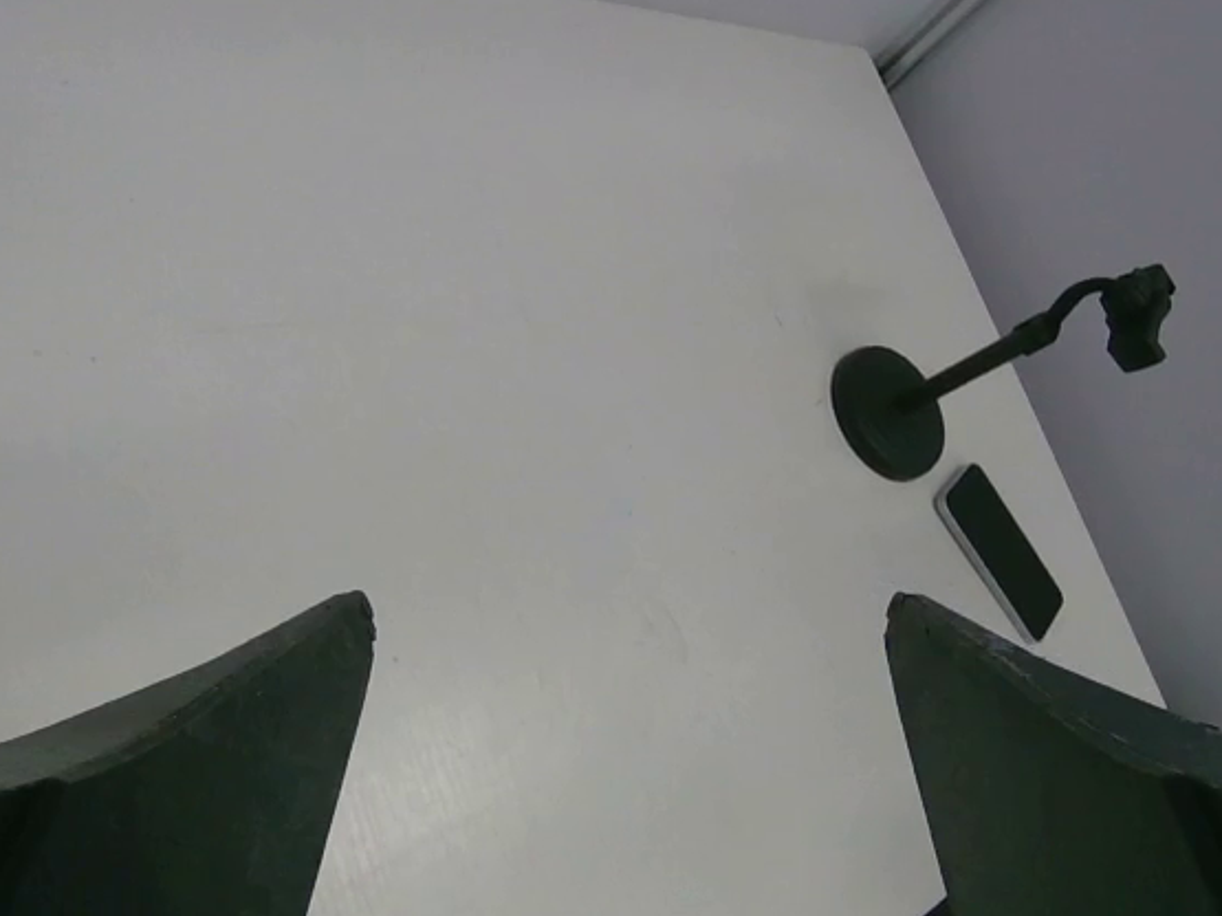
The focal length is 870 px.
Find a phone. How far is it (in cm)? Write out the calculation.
Position in the image: (972, 507)
Edge pixels: (954, 481), (1049, 624)
Apparent span = √((1049 − 954)² + (624 − 481)²) = 172 px
Real span ≈ 14.3 cm
Distance from the camera = focal length × real span / apparent span = 870 × 14.3 / 172 = 72.3 cm
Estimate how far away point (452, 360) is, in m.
0.50
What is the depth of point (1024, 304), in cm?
84.4
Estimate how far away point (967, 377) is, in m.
0.63
